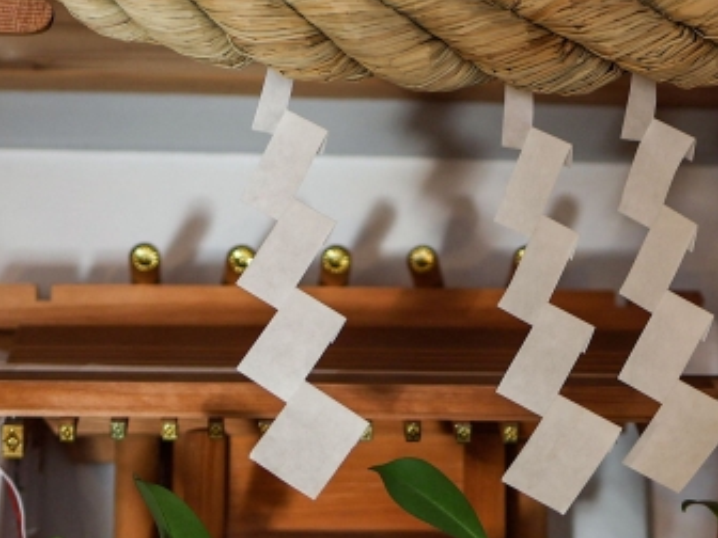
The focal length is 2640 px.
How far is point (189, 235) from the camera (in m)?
1.491
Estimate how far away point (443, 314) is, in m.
1.402
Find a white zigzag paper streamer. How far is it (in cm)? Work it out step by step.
Position in the image: (298, 314)
Opposite edges: (276, 71), (306, 494)
Apparent span = √((306 − 276)² + (494 − 71)²) = 424 px
Real span ≈ 20.6 cm
Depth = focal length × real span ÷ apparent span = 2640 × 20.6 ÷ 424 = 128.3 cm
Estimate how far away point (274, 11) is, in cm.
124.7
